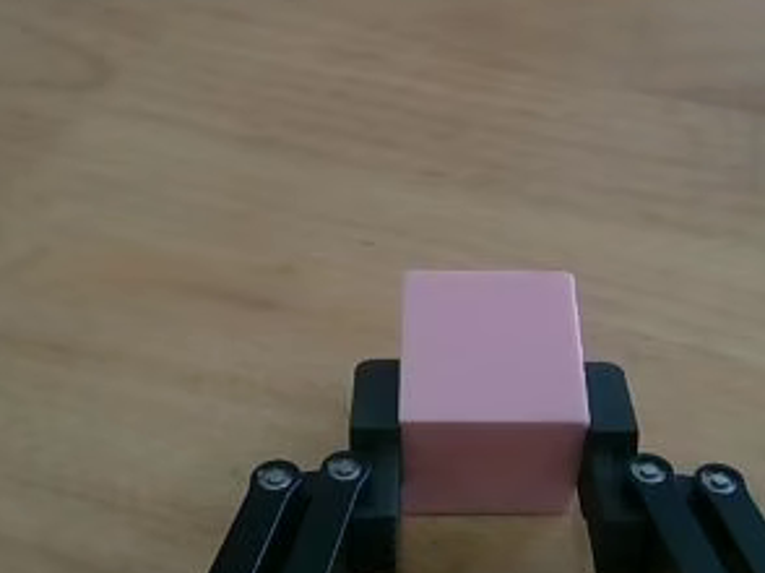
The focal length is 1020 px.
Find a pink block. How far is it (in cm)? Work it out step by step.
Position in the image: (493, 402)
Edges: (493, 272), (493, 511)
Size in the image = 511 - 272 = 239 px
Physical size ≈ 4.0 cm
Distance = focal length * physical size / size in the image = 1020 * 4.0 / 239 = 17.1 cm
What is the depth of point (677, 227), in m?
0.228
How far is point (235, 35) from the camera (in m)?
0.287
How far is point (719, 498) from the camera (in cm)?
14.4
